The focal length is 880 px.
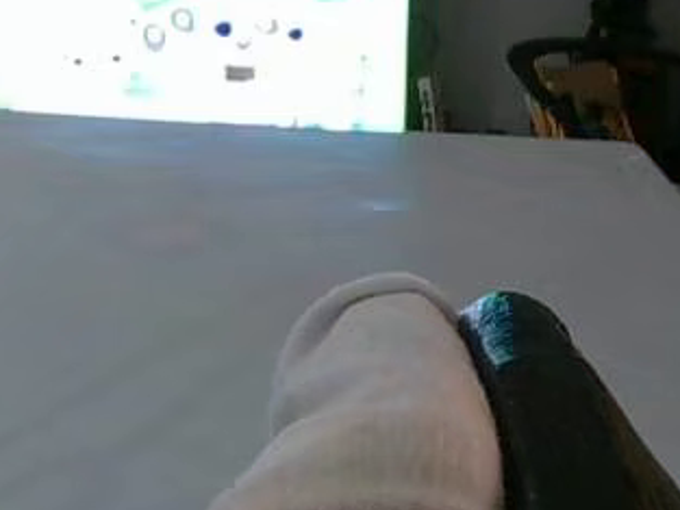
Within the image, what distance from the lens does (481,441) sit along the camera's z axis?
6.6 centimetres

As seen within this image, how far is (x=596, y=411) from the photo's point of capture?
7.1 cm

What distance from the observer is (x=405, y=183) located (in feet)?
2.812

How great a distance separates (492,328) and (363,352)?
0.048ft

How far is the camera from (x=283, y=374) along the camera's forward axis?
9.0 centimetres

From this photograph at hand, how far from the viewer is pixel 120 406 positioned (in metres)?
0.379

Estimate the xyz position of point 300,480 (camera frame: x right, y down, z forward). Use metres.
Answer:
(-0.003, 0.016, 0.062)

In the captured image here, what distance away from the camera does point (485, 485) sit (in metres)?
0.063

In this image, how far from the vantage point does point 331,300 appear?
103 millimetres

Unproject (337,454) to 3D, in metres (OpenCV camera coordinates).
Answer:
(0.000, 0.015, 0.064)

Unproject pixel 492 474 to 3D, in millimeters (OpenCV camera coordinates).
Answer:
(11, 16, 64)

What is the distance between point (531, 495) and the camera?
6.2 cm

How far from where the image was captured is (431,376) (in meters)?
0.074

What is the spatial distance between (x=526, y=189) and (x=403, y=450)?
0.806 meters

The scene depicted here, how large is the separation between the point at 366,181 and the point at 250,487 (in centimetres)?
80.3
